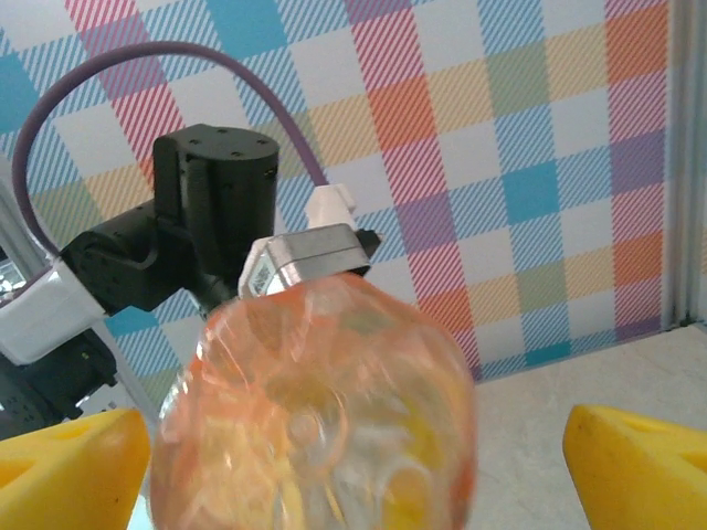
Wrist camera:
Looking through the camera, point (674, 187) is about 0.701 metres away.
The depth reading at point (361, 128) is 0.636 metres.
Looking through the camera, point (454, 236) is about 0.713 metres away.
